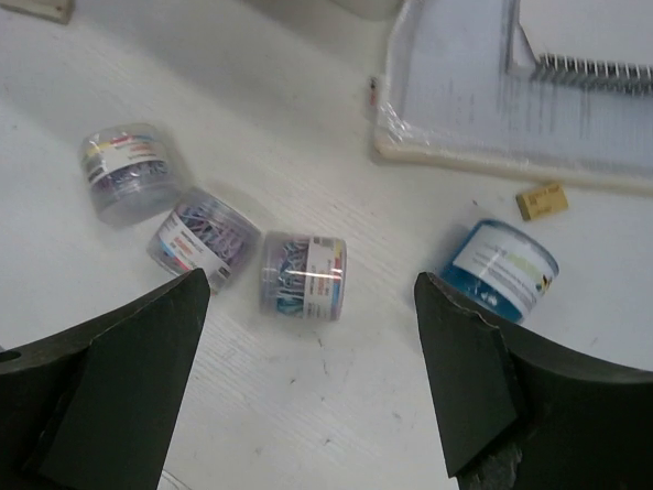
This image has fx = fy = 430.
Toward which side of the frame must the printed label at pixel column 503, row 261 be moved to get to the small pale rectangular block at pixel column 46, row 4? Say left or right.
left
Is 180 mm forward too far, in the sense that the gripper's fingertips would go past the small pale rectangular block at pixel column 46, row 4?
no
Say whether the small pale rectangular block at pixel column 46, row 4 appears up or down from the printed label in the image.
up
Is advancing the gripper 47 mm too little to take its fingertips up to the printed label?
yes
